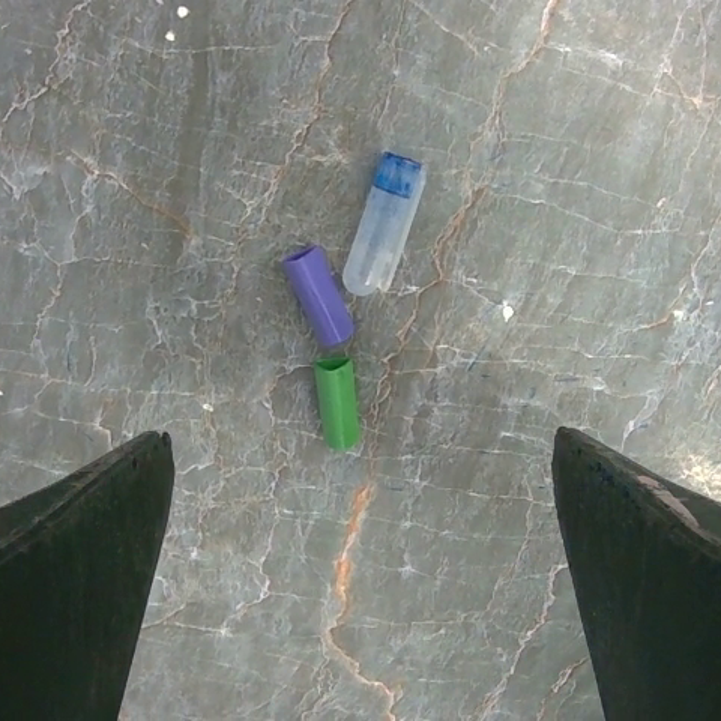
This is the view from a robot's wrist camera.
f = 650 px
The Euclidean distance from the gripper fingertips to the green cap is 0.065 m.
